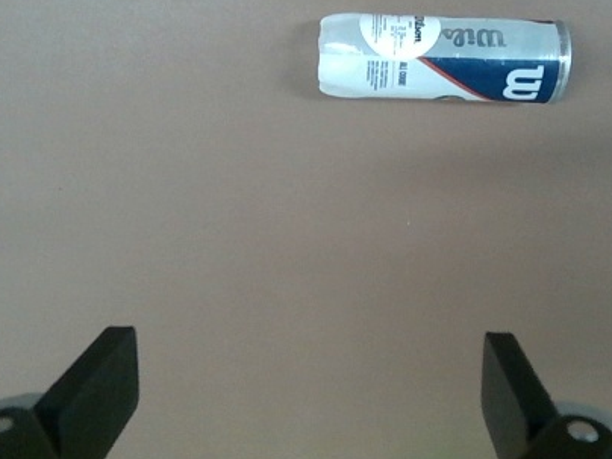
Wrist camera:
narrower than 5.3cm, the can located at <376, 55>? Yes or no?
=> no
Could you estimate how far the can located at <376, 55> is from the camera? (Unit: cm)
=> approx. 49.7cm
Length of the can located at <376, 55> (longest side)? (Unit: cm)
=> approx. 21.3cm
